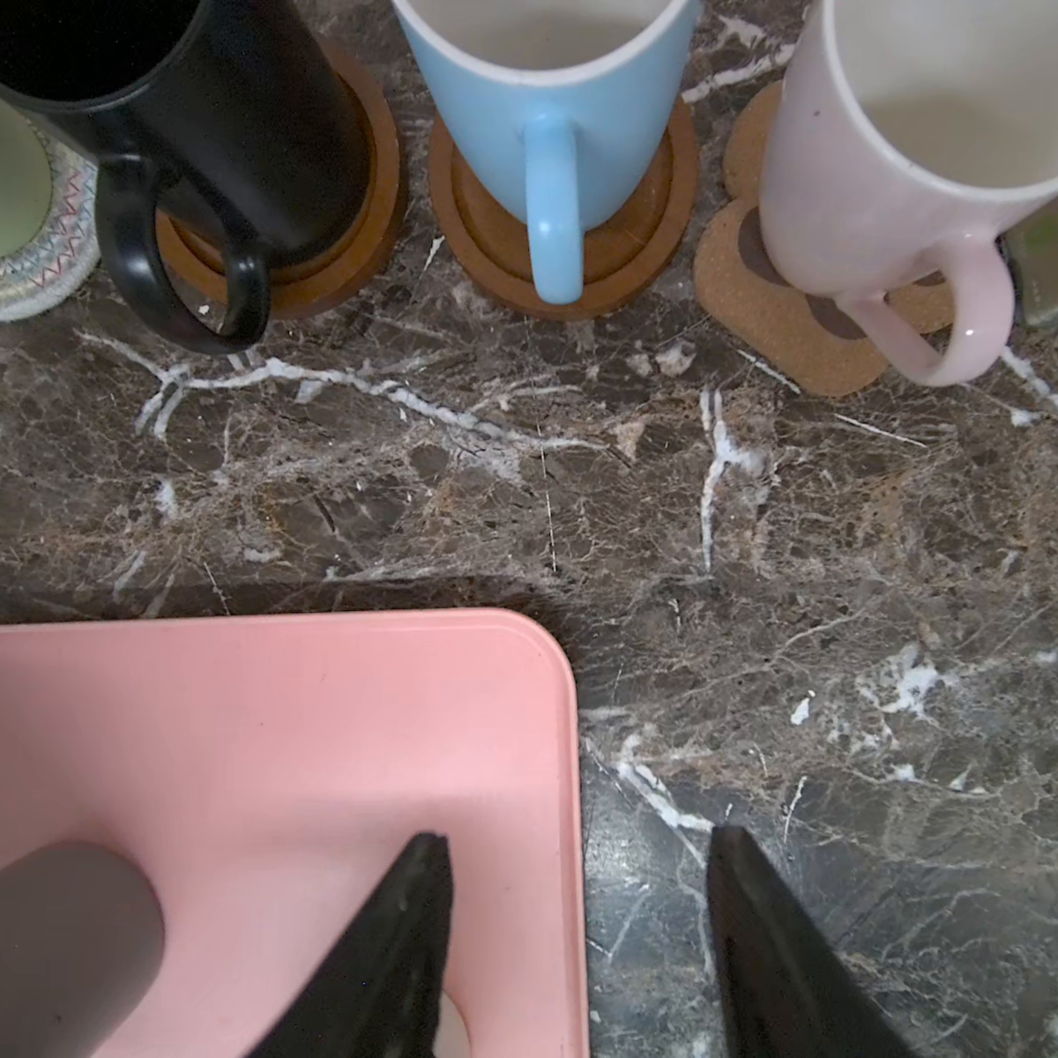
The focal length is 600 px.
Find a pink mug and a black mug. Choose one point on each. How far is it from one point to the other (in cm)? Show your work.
Pink mug: pixel (901, 214), depth ≈ 15.0 cm
Black mug: pixel (196, 93), depth ≈ 15.6 cm
Offset across the image ≈ 18.5 cm
Depth offset = 15.6 - 15.0 = 0.6 cm
Total distance = √(offset across the image² + depth offset²) = √(18.5² + 0.6²) = 18.5 cm
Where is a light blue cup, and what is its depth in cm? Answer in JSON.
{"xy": [555, 78], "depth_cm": 13.7}
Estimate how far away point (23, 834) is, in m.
0.253
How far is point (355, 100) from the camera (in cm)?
23.9
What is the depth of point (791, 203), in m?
0.184
